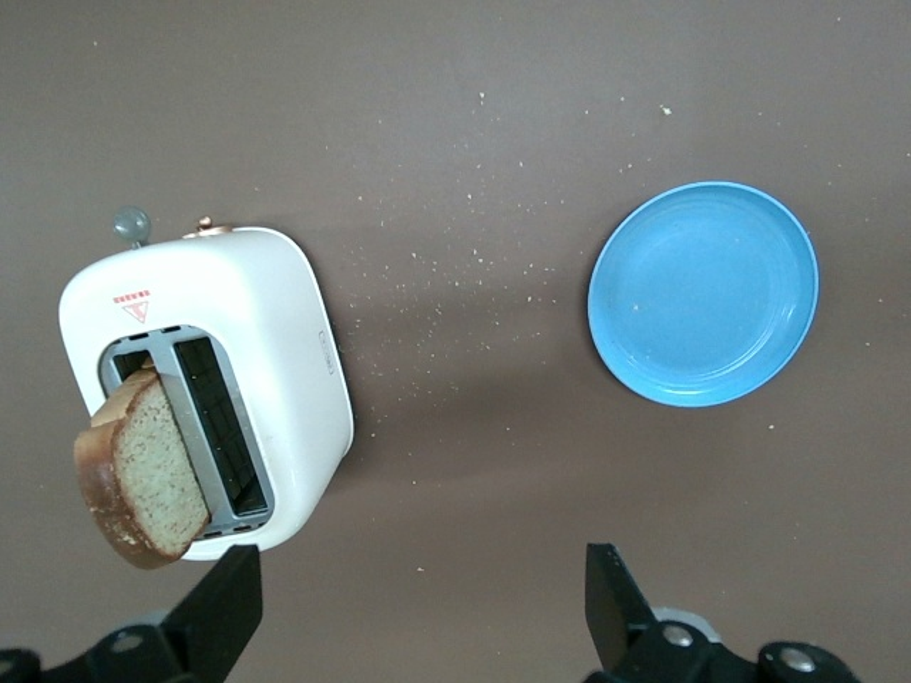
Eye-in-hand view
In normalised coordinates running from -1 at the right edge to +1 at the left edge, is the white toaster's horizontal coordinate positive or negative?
positive
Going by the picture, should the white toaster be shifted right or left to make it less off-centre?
right
